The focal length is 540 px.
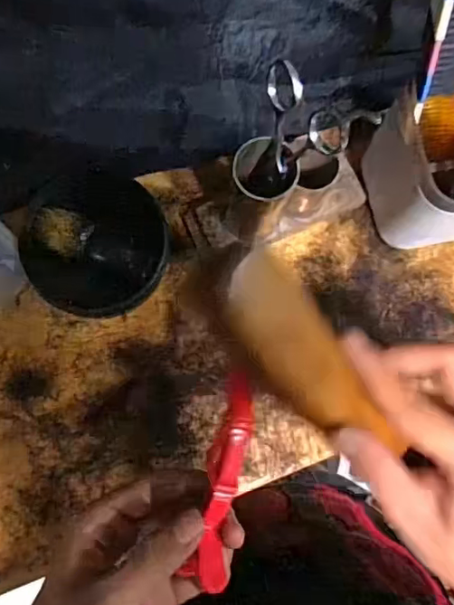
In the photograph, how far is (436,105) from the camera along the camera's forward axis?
1.158 feet

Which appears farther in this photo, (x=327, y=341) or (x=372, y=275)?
(x=372, y=275)

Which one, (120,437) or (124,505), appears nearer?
(124,505)

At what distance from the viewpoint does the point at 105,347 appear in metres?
0.385

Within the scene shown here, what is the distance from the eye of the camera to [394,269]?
0.408 metres

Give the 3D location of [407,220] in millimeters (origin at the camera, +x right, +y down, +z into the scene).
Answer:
(127, -59, 398)

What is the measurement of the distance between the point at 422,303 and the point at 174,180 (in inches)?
8.07

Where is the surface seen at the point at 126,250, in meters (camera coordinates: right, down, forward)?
(-0.074, -0.037, 0.382)

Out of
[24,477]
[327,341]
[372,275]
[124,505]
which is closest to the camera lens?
[327,341]

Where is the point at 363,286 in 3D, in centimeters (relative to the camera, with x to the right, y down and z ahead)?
(9.7, -1.1, 40.0)

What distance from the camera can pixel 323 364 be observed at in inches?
9.88

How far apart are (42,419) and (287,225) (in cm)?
22.3

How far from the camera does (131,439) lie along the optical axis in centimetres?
37.6

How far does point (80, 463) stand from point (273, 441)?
0.136m

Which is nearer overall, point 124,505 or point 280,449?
point 124,505

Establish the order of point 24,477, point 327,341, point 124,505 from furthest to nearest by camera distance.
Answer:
point 24,477 → point 124,505 → point 327,341

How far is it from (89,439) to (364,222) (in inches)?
10.08

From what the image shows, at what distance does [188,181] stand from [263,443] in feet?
0.666

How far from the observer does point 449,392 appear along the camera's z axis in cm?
27.1

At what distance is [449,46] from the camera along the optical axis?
1.041ft

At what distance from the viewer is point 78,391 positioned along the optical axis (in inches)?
14.94

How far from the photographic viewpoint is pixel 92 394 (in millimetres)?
380

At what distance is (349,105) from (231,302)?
0.237 metres
